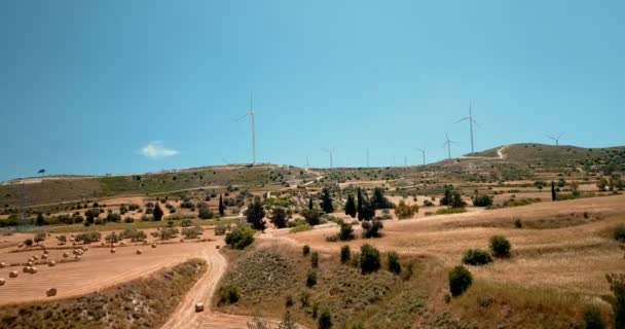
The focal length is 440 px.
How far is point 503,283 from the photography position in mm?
32969

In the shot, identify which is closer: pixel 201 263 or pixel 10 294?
pixel 10 294

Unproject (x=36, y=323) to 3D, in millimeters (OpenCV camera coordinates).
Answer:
(-24748, 14241, 39500)

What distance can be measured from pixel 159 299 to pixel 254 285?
11.0 m

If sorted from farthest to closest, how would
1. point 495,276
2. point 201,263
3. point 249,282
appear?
point 201,263 > point 249,282 > point 495,276

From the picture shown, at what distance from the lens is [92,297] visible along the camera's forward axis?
143 feet

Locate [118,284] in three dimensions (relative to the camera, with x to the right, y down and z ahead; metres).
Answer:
(-20.80, 12.85, 47.28)

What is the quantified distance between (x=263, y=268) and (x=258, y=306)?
351 inches

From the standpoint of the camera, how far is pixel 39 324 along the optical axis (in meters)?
39.5

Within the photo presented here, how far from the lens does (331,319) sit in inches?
1612

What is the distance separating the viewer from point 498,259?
136ft

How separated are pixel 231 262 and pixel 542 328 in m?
48.3

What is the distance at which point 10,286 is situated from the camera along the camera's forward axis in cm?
4903

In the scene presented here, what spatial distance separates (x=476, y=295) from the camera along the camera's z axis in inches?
1259

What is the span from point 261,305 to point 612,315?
3360 cm

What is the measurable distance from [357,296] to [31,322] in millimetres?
29746

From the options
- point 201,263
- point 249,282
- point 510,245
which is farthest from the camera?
point 201,263

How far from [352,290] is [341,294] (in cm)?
121

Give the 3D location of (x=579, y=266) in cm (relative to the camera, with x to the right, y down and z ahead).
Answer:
(2159, 828, 3566)

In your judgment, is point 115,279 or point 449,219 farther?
point 449,219

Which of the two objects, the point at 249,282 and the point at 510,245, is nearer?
the point at 510,245

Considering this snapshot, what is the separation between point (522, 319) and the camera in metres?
27.8

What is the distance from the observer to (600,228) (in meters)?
44.6
